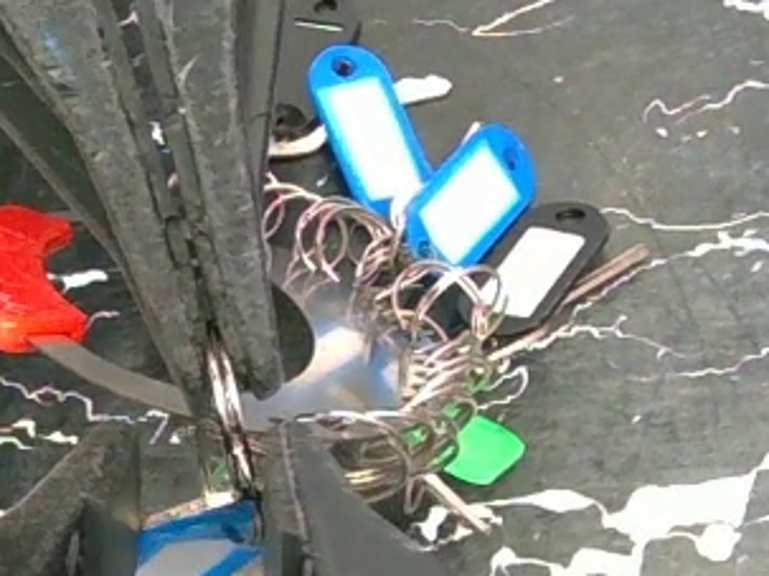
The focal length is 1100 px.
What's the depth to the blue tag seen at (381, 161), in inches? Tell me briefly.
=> 10.5 inches.
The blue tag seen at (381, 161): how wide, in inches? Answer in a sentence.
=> It measures about 0.8 inches.
